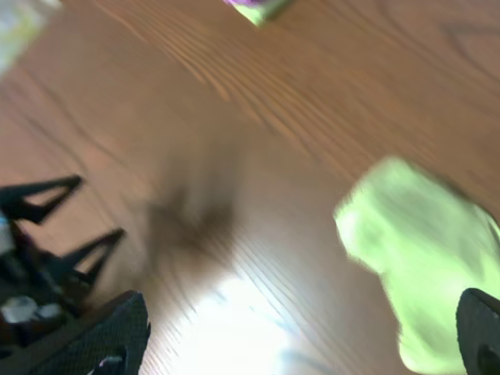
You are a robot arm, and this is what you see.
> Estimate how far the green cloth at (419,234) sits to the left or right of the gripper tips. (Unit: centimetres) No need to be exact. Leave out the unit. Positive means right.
+14
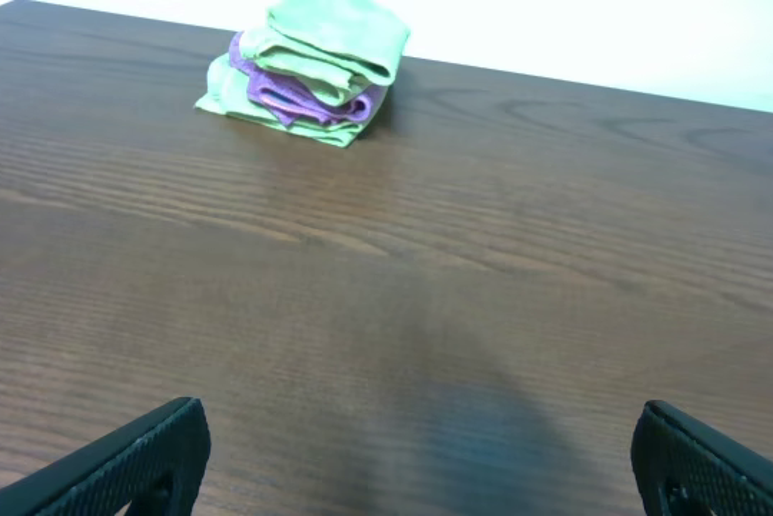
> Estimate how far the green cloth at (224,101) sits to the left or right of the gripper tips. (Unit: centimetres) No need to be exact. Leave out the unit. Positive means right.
-17
